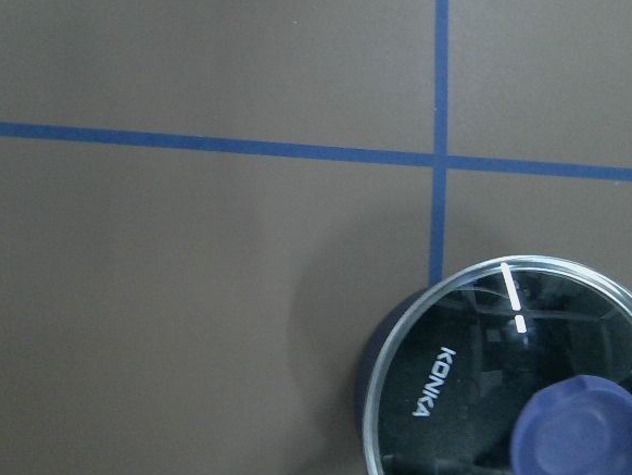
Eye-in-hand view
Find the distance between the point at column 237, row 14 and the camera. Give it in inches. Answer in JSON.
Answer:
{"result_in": 14.4}
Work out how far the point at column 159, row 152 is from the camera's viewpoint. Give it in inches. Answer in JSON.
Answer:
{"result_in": 13.9}
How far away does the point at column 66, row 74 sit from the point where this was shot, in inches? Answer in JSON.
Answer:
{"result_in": 13.9}
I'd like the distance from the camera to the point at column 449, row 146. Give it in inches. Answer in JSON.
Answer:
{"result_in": 14.4}
